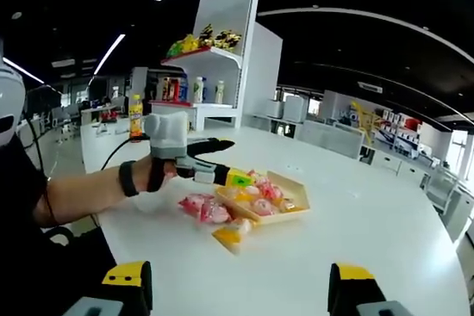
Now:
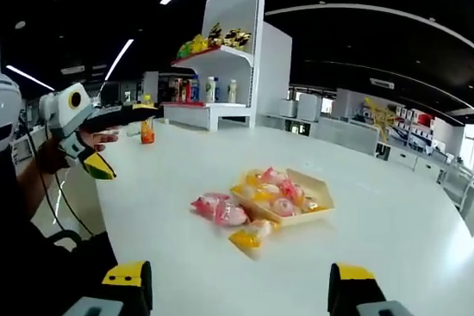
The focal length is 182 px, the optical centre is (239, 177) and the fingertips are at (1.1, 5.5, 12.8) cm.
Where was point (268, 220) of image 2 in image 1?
[248, 219]
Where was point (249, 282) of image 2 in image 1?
[230, 274]
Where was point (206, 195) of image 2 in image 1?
[192, 195]
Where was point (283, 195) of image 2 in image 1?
[262, 195]
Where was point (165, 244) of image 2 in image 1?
[155, 240]
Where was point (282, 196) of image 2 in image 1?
[261, 197]
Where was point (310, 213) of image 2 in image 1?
[287, 213]
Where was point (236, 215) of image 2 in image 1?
[219, 214]
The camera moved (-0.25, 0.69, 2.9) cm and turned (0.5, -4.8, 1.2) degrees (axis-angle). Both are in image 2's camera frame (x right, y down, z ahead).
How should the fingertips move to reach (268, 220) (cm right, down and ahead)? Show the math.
In image 1: (248, 219)
Lens distortion: small
Corrected for the turn = (248, 219) rotated by (-0.5, 4.8, -1.2) degrees = (264, 221)
Disparity in x = 264 - 268 = -4 px, too small to triangulate
Estimated depth ≈ 27.9 cm
Right of the camera ≈ 4.6 cm
Down from the camera ≈ 6.8 cm
From the fingertips = (right, down, depth) - fingertips = (4.6, 6.8, 27.9) - (1.1, 5.5, 12.8) = (3.5, 1.3, 15.1) cm
Is that point where the fingertips would close? no
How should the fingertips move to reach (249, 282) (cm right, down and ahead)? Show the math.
In image 1: (230, 274)
Lens distortion: too large to triangulate
Estimated depth ≈ 19.0 cm
Right of the camera ≈ 1.1 cm
Down from the camera ≈ 12.5 cm
From the fingertips = (right, down, depth) - fingertips = (1.1, 12.5, 19.0) - (1.1, 5.5, 12.8) = (0.0, 7.0, 6.2) cm
Is that point where the fingertips would close? no
